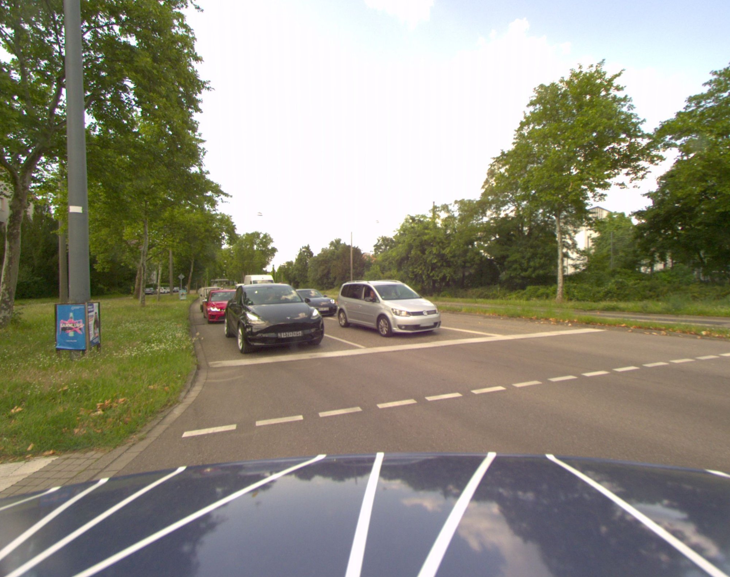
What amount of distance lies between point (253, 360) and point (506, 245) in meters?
26.0

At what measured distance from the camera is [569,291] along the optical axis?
76.2 feet

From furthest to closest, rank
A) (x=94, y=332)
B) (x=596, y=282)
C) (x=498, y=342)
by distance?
(x=596, y=282)
(x=498, y=342)
(x=94, y=332)

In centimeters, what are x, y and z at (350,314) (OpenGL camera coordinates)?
(-44, -85, -1097)

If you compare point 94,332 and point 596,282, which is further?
point 596,282

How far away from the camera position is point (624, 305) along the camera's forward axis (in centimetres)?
1909

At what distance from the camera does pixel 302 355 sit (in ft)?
26.0

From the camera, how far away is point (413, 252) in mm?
30140

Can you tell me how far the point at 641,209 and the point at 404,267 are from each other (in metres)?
20.7

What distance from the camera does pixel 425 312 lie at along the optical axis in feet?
30.2

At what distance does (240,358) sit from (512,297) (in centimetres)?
2376

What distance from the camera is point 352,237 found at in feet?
204

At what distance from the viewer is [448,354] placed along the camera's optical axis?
24.6ft

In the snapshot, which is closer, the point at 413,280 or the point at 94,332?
the point at 94,332

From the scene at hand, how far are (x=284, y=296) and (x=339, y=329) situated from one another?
295 cm

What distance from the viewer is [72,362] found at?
257 inches

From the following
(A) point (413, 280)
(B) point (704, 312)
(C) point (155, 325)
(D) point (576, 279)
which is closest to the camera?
(C) point (155, 325)

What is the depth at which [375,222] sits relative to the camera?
34.9 metres

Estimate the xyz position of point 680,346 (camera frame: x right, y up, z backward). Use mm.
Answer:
(7591, -1374, -7537)

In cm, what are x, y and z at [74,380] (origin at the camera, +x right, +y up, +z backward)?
(-470, -149, -563)

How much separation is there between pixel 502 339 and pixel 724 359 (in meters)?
4.31

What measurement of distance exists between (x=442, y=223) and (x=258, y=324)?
26.1 meters

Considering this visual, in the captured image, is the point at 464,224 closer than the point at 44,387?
No
